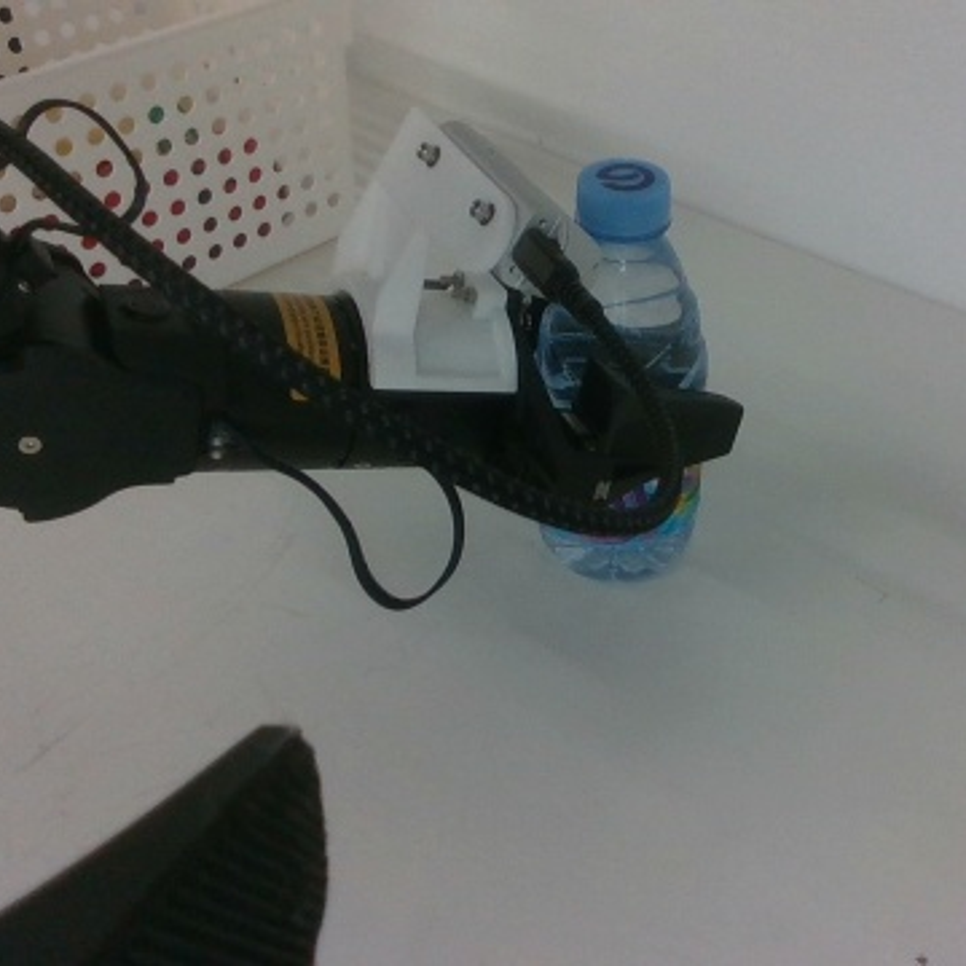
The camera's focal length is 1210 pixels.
gripper pushed 30 inches where it points... still short of the blue cap? -> no
How far forward is the bottle, measured from the fingertips along where the gripper points? (in inches) Roughly is fine. -> 12
Gripper pointing at the blue cap with under 0.4 inches of offset from its axis? -> no
